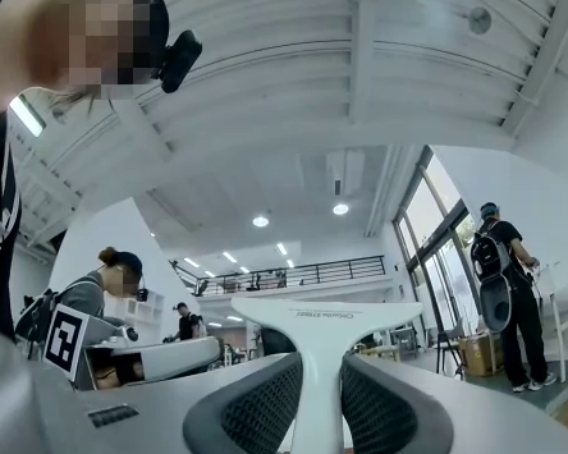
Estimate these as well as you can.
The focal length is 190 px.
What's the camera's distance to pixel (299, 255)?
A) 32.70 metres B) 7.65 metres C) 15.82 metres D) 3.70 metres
B)
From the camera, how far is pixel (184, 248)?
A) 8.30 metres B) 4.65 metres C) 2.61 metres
A)
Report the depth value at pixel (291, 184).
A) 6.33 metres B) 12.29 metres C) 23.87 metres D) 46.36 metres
A)
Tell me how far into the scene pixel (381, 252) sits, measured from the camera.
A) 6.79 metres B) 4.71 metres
A)
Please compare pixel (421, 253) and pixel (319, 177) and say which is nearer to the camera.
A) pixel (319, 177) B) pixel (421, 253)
B)
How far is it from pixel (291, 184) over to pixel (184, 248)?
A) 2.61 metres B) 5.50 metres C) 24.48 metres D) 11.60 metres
B)
